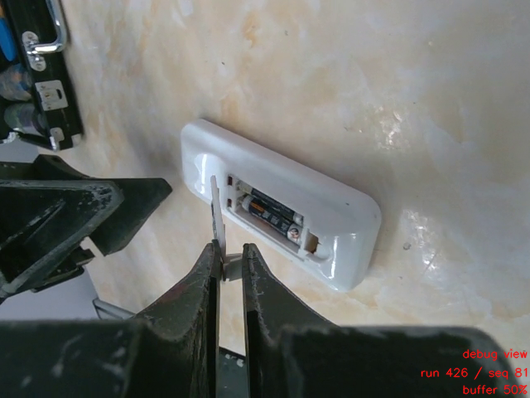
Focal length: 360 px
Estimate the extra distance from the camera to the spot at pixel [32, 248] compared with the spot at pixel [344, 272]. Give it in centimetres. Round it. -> 5 cm
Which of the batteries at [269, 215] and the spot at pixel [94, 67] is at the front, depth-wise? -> the batteries at [269, 215]
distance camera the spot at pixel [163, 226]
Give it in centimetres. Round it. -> 33 cm
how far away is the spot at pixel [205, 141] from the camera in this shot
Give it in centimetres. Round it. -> 20 cm
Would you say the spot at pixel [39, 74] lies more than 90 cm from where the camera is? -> no
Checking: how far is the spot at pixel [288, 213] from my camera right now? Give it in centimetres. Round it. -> 17 cm
